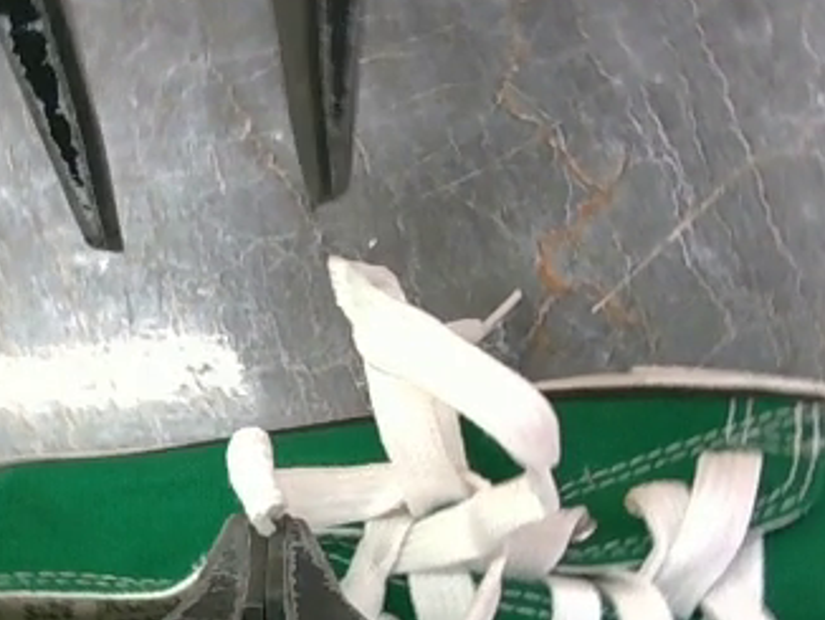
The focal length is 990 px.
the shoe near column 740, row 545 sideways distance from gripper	0.087 m right
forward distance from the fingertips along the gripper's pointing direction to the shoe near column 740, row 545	0.018 m
